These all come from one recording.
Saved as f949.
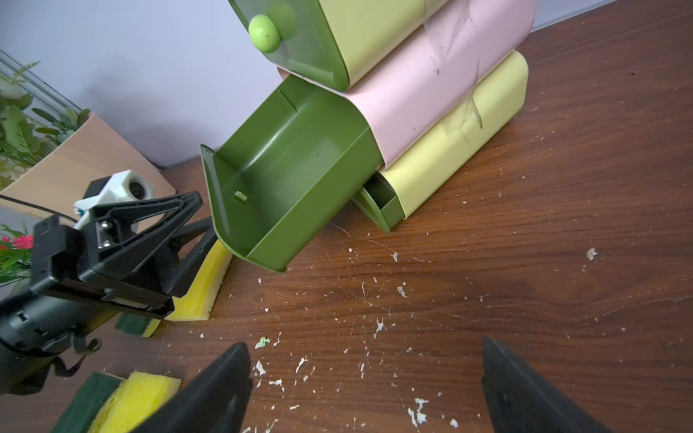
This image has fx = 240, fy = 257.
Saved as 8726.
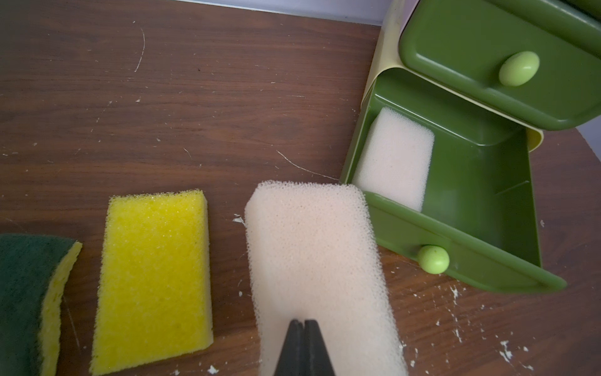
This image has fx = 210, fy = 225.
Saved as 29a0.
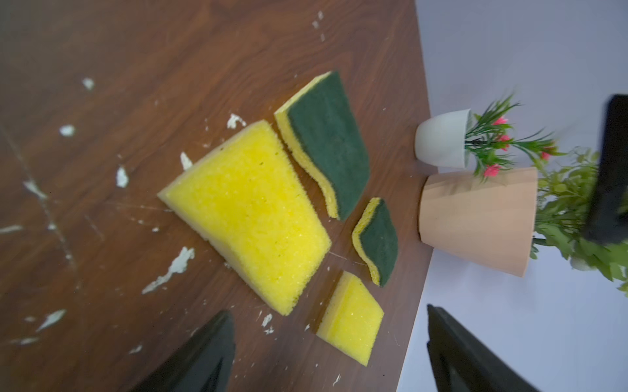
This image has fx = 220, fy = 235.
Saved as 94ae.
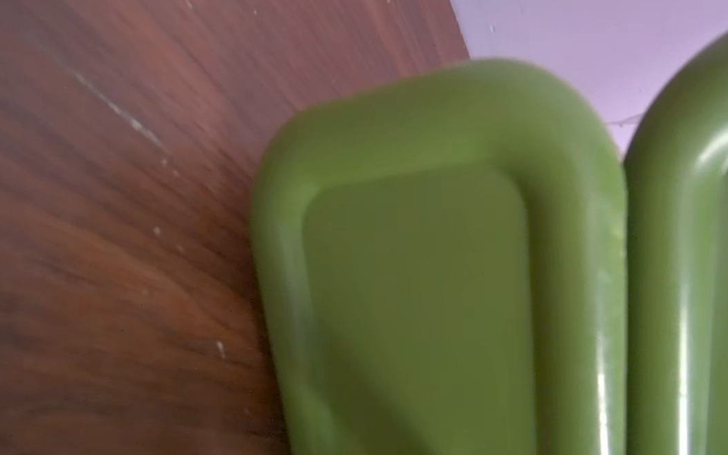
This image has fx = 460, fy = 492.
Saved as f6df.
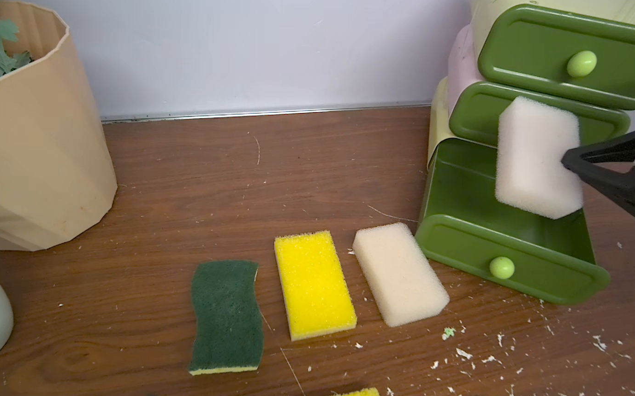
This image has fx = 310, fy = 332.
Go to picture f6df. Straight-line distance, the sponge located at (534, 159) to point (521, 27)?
134mm
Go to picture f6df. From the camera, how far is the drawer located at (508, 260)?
356mm
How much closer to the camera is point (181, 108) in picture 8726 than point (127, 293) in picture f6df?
90mm
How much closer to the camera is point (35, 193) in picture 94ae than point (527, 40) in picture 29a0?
310mm
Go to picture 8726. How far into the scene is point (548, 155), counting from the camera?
337mm
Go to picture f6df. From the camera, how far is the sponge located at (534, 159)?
315mm
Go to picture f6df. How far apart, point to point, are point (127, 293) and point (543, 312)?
480mm
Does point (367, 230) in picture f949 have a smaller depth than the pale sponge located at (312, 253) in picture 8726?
nope
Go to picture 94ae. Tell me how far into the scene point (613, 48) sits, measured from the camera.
262mm
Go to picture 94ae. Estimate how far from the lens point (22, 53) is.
78mm
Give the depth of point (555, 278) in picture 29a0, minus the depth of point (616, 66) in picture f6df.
144mm
